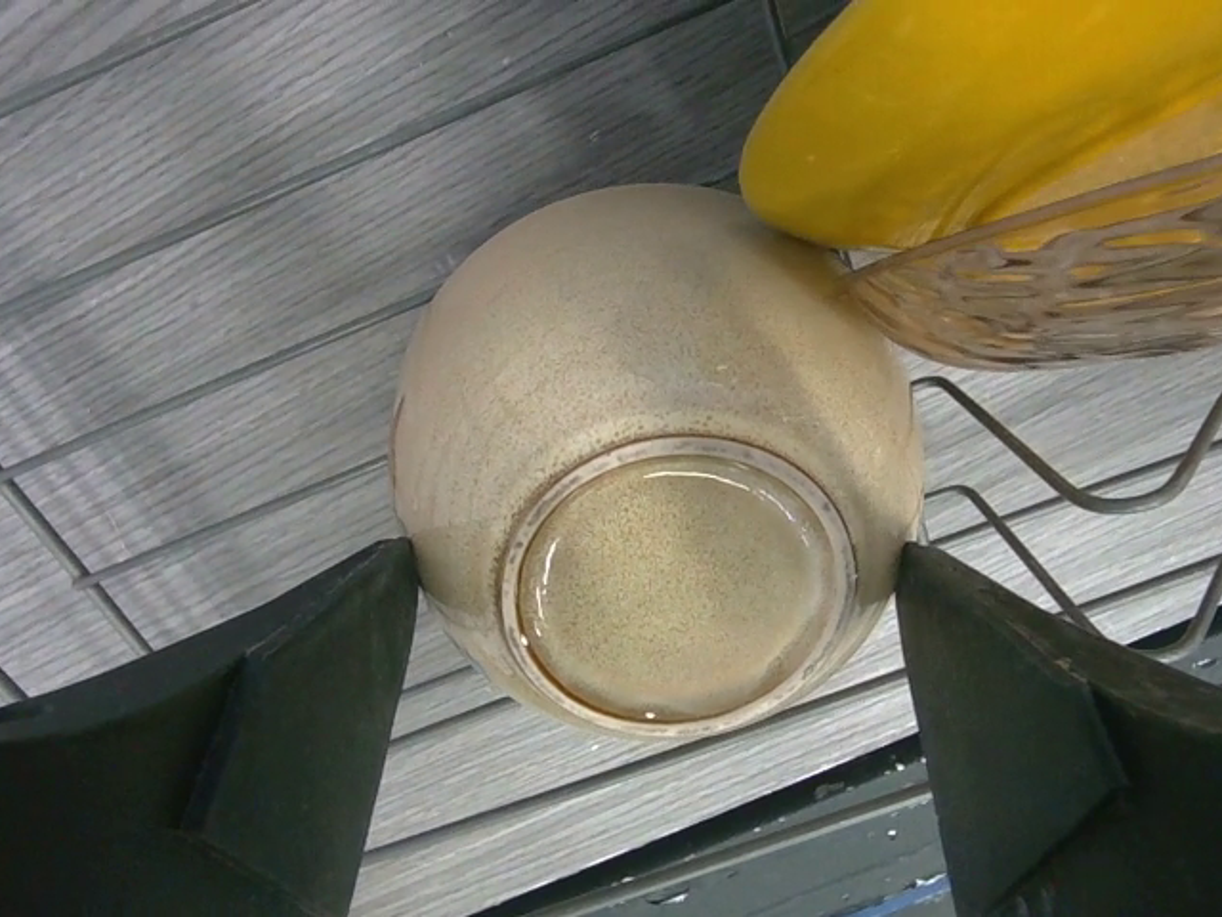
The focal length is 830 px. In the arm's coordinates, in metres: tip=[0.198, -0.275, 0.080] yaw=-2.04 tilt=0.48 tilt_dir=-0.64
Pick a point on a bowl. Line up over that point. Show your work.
Bowl: pixel (659, 478)
Going straight down, the gripper lands at: (648, 561)
Gap right in the picture ~ 0.000 m
Gap up in the picture ~ 0.026 m
Picture right, in the arm's axes = (cos(yaw), sin(yaw)) = (cos(-2.04), sin(-2.04)) = (-0.452, -0.892)
Picture up, in the arm's axes = (-sin(yaw), cos(yaw)) = (0.892, -0.452)
Move = gap right * picture right + gap up * picture up = 0.000 * (-0.452, -0.892) + 0.026 * (0.892, -0.452) = (0.023, -0.012) m
Goal = tip + move = (0.198, -0.275) + (0.023, -0.012) = (0.221, -0.287) m
Distance to move = sqrt(0.023**2 + (-0.012)**2) = 0.026 m
Lined up to begin with (within 0.02 m)? 0.026 >= 0.02, so no
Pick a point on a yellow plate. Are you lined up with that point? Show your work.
Yellow plate: pixel (1041, 96)
Going straight down, the gripper lands at: (648, 561)
Gap right in the picture ~ 0.038 m
Gap up in the picture ~ 0.077 m
Picture right, in the arm's axes = (cos(yaw), sin(yaw)) = (cos(-2.04), sin(-2.04)) = (-0.452, -0.892)
Picture up, in the arm's axes = (-sin(yaw), cos(yaw)) = (0.892, -0.452)
Move = gap right * picture right + gap up * picture up = 0.038 * (-0.452, -0.892) + 0.077 * (0.892, -0.452) = (0.052, -0.069) m
Goal = tip + move = (0.198, -0.275) + (0.052, -0.069) = (0.250, -0.344) m
Distance to move = sqrt(0.052**2 + (-0.069)**2) = 0.086 m
Lined up (within 0.02 m)? 0.086 >= 0.02, so no
